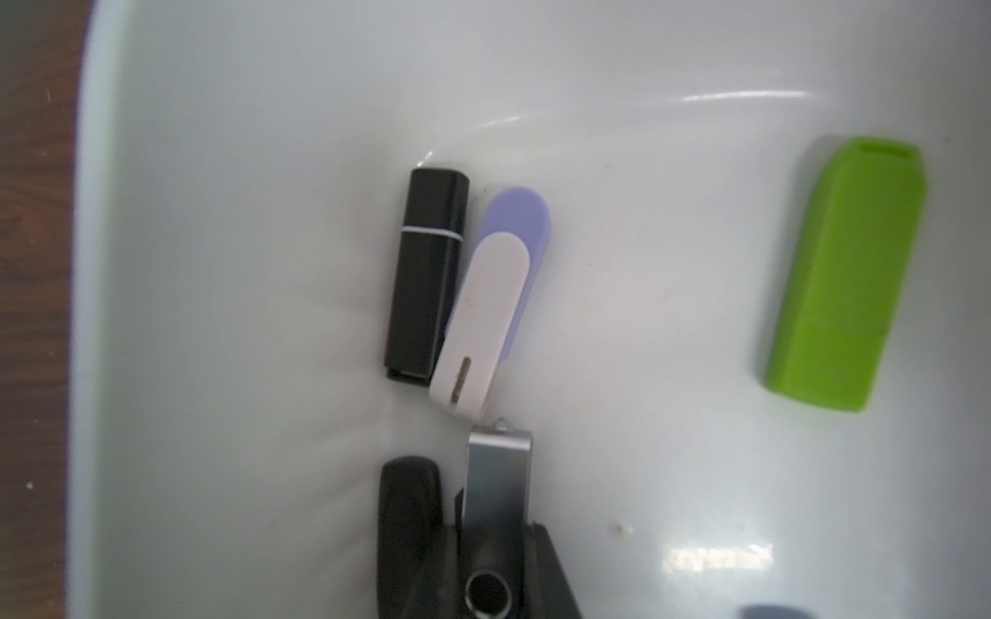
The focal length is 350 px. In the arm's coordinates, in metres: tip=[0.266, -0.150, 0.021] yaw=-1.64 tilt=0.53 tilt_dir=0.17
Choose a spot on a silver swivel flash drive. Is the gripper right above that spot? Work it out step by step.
Silver swivel flash drive: at (498, 472)
Going straight down, the gripper lands at: (495, 525)
Error right in the image ≈ 0.002 m
Error up in the image ≈ 0.016 m
Image right, in the arm's axes = (cos(yaw), sin(yaw)) = (cos(-1.64), sin(-1.64)) = (-0.069, -0.998)
Image up, in the arm's axes = (-sin(yaw), cos(yaw)) = (0.998, -0.069)
Move = error right × image right + error up × image up = 0.002 × (-0.069, -0.998) + 0.016 × (0.998, -0.069) = (0.016, -0.003) m
New position = tip + move = (0.266, -0.150) + (0.016, -0.003) = (0.282, -0.153) m
Distance to move = √(0.016² + (-0.003)²) = 0.016 m
Lined up (within 0.02 m)? 0.016 < 0.02, so yes
